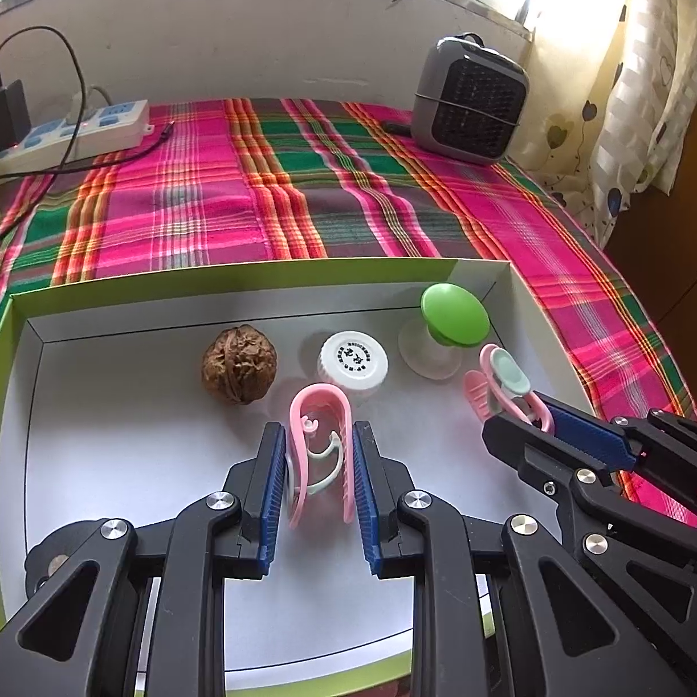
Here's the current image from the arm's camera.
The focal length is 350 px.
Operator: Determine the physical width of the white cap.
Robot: Side to side, the width of the white cap is about 2.7 centimetres.
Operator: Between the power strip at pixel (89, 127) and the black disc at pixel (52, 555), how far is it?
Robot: Taking depth into account, the black disc and the power strip are 32.5 centimetres apart.
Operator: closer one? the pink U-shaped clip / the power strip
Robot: Depth-wise, of the pink U-shaped clip and the power strip, the nearer is the pink U-shaped clip.
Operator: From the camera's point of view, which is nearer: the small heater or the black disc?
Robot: Weighing the small heater against the black disc for camera distance, the nearer is the black disc.
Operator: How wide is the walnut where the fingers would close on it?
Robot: The real-world width of the walnut is close to 2.7 centimetres.
